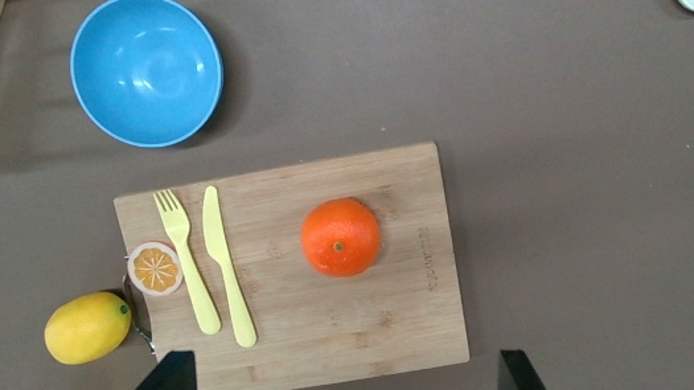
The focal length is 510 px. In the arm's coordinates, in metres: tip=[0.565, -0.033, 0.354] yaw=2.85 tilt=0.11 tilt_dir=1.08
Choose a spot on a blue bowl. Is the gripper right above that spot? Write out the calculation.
Blue bowl: at (146, 60)
Going straight down, the gripper lands at: (378, 159)
Offset right in the image ≈ -0.224 m
Offset up in the image ≈ 0.103 m
Image right, in the arm's axes = (cos(yaw), sin(yaw)) = (cos(2.85), sin(2.85)) = (-0.958, 0.287)
Image up, in the arm's axes = (-sin(yaw), cos(yaw)) = (-0.287, -0.958)
Move = offset right · image right + offset up · image up = -0.224 · (-0.958, 0.287) + 0.103 · (-0.287, -0.958) = (0.185, -0.163) m
Target = tip + move = (0.565, -0.033) + (0.185, -0.163) = (0.750, -0.196) m
Distance to move = √(0.185² + (-0.163)²) = 0.247 m
Lined up (within 0.02 m)? 0.247 ≥ 0.02, so no
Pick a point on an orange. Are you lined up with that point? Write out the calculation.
Orange: at (340, 232)
Going straight down, the gripper lands at: (378, 159)
Offset right in the image ≈ -0.035 m
Offset up in the image ≈ -0.057 m
Image right, in the arm's axes = (cos(yaw), sin(yaw)) = (cos(2.85), sin(2.85)) = (-0.958, 0.287)
Image up, in the arm's axes = (-sin(yaw), cos(yaw)) = (-0.287, -0.958)
Move = offset right · image right + offset up · image up = -0.035 · (-0.958, 0.287) + (-0.057) · (-0.287, -0.958) = (0.050, 0.045) m
Target = tip + move = (0.565, -0.033) + (0.050, 0.045) = (0.615, 0.012) m
Distance to move = √(0.050² + 0.045²) = 0.067 m
Lined up (within 0.02 m)? 0.067 ≥ 0.02, so no
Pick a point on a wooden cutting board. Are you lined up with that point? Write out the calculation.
Wooden cutting board: at (390, 320)
Going straight down, the gripper lands at: (378, 159)
Offset right in the image ≈ 0.009 m
Offset up in the image ≈ -0.173 m
Image right, in the arm's axes = (cos(yaw), sin(yaw)) = (cos(2.85), sin(2.85)) = (-0.958, 0.287)
Image up, in the arm's axes = (-sin(yaw), cos(yaw)) = (-0.287, -0.958)
Move = offset right · image right + offset up · image up = 0.009 · (-0.958, 0.287) + (-0.173) · (-0.287, -0.958) = (0.041, 0.168) m
Target = tip + move = (0.565, -0.033) + (0.041, 0.168) = (0.606, 0.135) m
Distance to move = √(0.041² + 0.168²) = 0.173 m
Lined up (within 0.02 m)? 0.173 ≥ 0.02, so no
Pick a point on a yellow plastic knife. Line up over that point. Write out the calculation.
Yellow plastic knife: at (213, 225)
Going straight down, the gripper lands at: (378, 159)
Offset right in the image ≈ -0.168 m
Offset up in the image ≈ -0.062 m
Image right, in the arm's axes = (cos(yaw), sin(yaw)) = (cos(2.85), sin(2.85)) = (-0.958, 0.287)
Image up, in the arm's axes = (-sin(yaw), cos(yaw)) = (-0.287, -0.958)
Move = offset right · image right + offset up · image up = -0.168 · (-0.958, 0.287) + (-0.062) · (-0.287, -0.958) = (0.179, 0.011) m
Target = tip + move = (0.565, -0.033) + (0.179, 0.011) = (0.744, -0.022) m
Distance to move = √(0.179² + 0.011²) = 0.179 m
Lined up already (within 0.02 m)? 0.179 ≥ 0.02, so no
